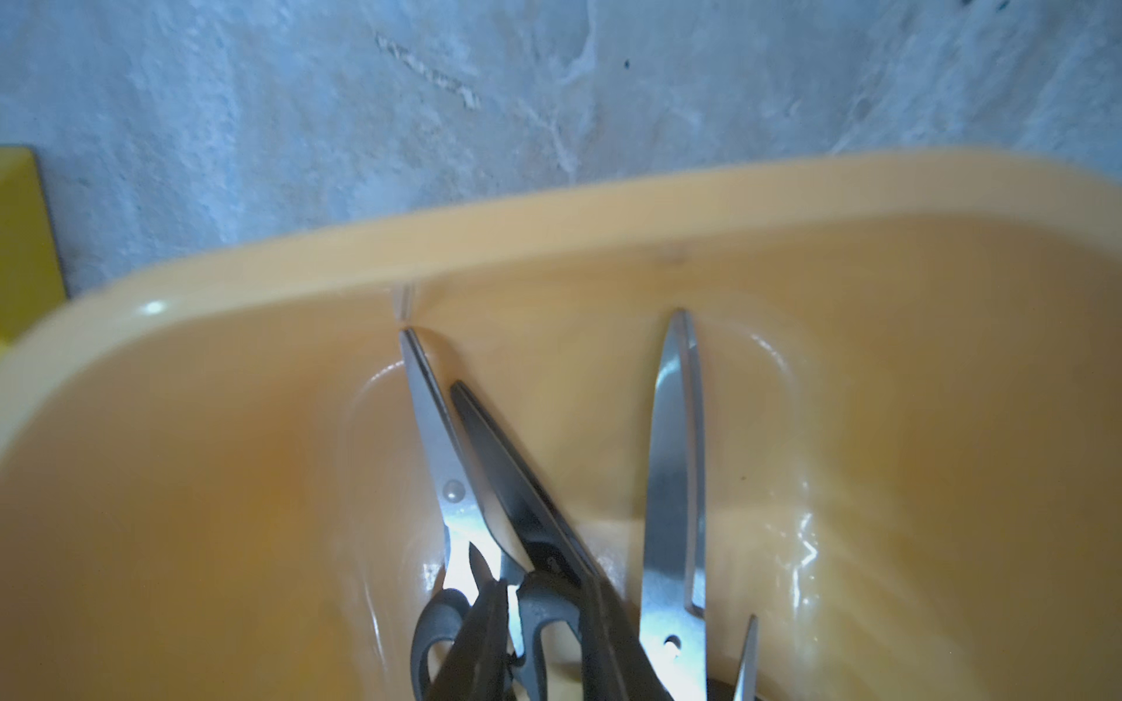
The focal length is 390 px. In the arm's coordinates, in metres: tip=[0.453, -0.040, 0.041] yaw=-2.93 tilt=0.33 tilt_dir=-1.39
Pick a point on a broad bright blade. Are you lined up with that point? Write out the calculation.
Broad bright blade: pixel (672, 617)
Going straight down, the gripper lands at: (550, 551)
Error right in the image: about 0.034 m
Error up in the image: about -0.015 m
Image right, in the arm's axes = (cos(yaw), sin(yaw)) = (cos(-2.93), sin(-2.93)) = (-0.978, -0.210)
Image up, in the arm's axes = (-sin(yaw), cos(yaw)) = (0.210, -0.978)
Move = error right * image right + error up * image up = 0.034 * (-0.978, -0.210) + (-0.015) * (0.210, -0.978) = (-0.036, 0.008) m
Goal = tip + move = (0.453, -0.040) + (-0.036, 0.008) = (0.417, -0.032) m
Length of the move = sqrt((-0.036)^2 + 0.008^2) = 0.037 m
Lined up (within 0.02 m)? 0.037 >= 0.02, so no
